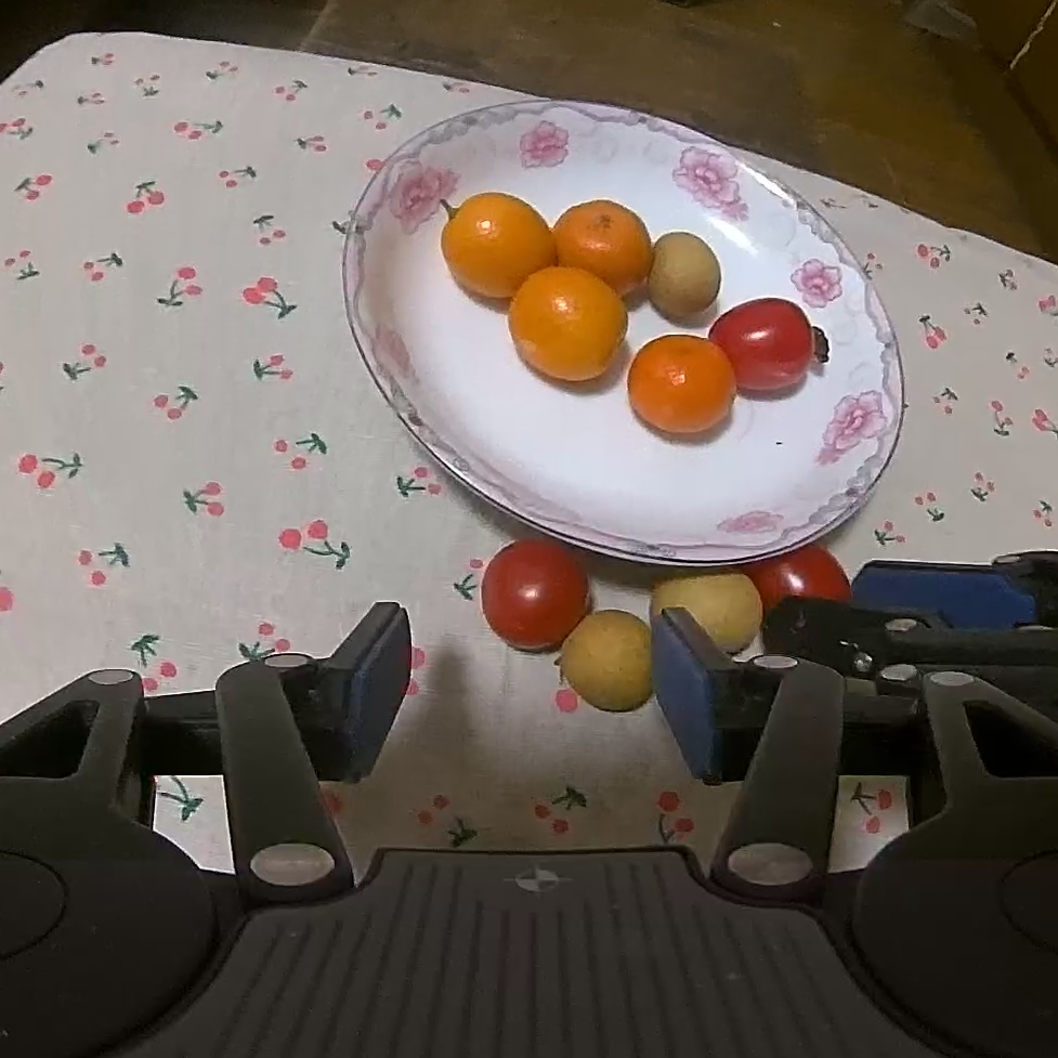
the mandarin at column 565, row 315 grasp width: 3 centimetres
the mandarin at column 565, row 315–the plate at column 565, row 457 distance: 4 centimetres
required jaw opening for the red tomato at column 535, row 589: 3 centimetres
